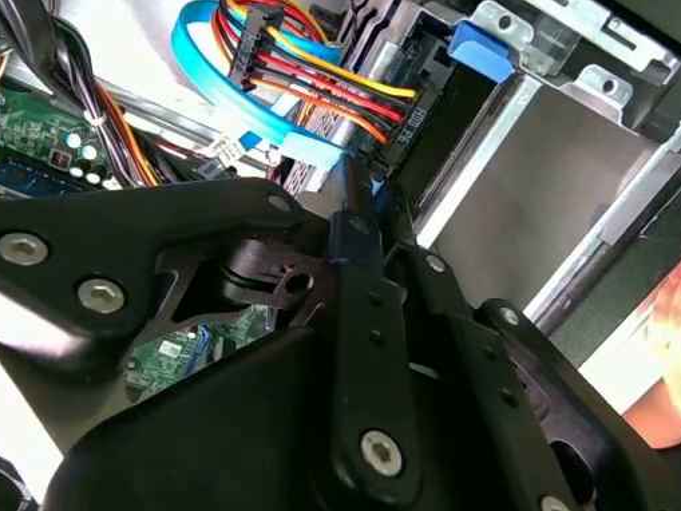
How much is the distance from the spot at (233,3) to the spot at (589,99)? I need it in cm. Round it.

11cm

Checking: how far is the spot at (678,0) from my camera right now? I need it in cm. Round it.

12cm

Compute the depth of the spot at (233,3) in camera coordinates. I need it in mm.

149mm

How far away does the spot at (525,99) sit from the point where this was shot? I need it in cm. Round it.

15cm

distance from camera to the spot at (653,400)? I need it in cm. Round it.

46cm

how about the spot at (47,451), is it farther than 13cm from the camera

no

